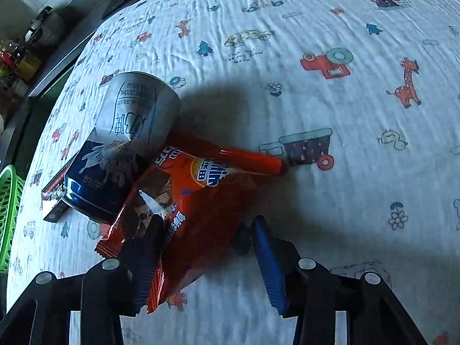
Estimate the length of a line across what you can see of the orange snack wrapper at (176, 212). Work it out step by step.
Real span: about 6.9 cm
Opposite edges: (134, 185), (230, 247)
Span in the image = sqrt((230 - 134)^2 + (247 - 185)^2) = 114 px
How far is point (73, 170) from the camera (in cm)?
14.4
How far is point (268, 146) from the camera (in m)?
0.15
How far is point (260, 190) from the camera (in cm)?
14.1
